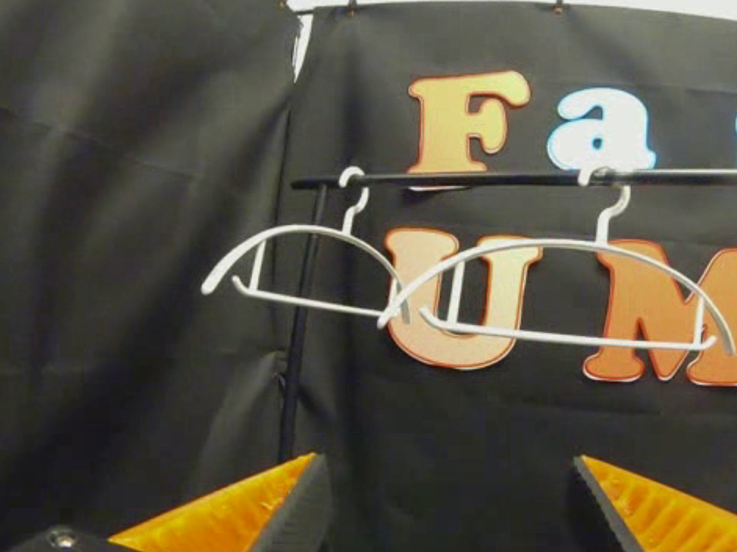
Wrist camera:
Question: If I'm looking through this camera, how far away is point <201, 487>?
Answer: 89 cm, roughly.

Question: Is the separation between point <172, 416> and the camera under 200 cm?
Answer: Yes

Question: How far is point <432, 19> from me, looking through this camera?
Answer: Roughly 106 cm.

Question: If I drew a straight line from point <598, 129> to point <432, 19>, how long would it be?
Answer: Roughly 52 cm.

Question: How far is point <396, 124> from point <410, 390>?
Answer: Estimated: 64 cm.

